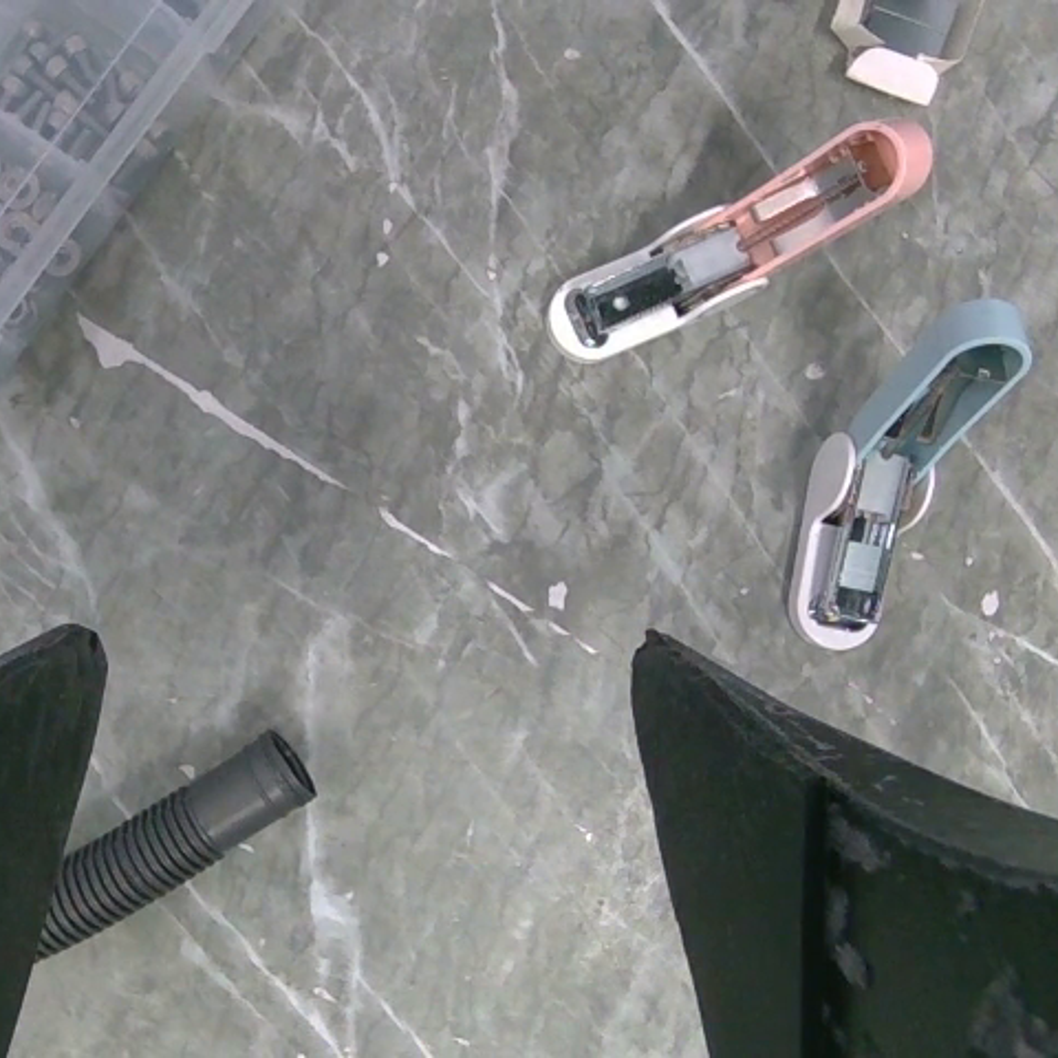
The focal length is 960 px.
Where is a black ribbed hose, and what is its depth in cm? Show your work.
Position in the image: (173, 838)
Edges: (142, 812), (184, 879)
Apparent size = sqrt((184 - 142)**2 + (879 - 812)**2) = 79 px
True size ~ 2.3 cm
Depth = focal length * true size / apparent size = 960 * 2.3 / 79 = 27.9 cm
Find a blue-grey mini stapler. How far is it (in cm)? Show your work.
Position in the image: (964, 364)
Edges: (795, 627), (988, 301)
Apparent size = sqrt((988 - 795)**2 + (627 - 301)**2) = 379 px
True size ~ 10.9 cm
Depth = focal length * true size / apparent size = 960 * 10.9 / 379 = 27.6 cm
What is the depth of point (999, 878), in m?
0.06
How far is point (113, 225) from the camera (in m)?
0.30
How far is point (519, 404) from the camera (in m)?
0.31
